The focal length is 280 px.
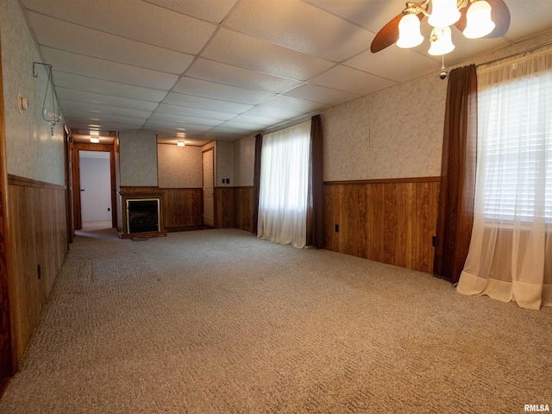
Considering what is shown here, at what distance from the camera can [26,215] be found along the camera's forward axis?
1.98m

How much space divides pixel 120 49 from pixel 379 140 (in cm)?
325

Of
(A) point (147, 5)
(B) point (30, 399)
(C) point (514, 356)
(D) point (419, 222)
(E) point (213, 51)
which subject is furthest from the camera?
(D) point (419, 222)

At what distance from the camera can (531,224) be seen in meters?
2.47

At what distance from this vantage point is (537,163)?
244 cm

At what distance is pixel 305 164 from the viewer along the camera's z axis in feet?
16.6

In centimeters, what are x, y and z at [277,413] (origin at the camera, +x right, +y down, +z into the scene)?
(1, 95, 127)

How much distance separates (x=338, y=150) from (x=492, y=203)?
231 centimetres

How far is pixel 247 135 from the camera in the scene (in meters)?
7.04

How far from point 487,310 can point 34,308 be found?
364 cm

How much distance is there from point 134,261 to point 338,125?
3791 mm

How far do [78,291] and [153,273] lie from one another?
2.61 feet

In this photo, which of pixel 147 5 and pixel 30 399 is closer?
pixel 30 399

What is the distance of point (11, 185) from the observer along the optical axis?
169cm

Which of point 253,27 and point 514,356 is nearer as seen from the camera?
point 514,356

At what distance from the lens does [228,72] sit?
3.19m

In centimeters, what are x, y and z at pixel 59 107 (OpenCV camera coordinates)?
(-337, -155, 432)

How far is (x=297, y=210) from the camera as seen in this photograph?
5.24 metres

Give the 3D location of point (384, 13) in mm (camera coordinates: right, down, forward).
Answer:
(834, -1491, 2131)

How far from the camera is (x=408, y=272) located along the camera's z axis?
3434 millimetres

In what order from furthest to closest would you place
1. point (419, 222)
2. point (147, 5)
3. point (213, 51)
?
point (419, 222)
point (213, 51)
point (147, 5)

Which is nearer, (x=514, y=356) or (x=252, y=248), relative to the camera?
(x=514, y=356)

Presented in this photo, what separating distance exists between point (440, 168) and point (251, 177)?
4.58 meters
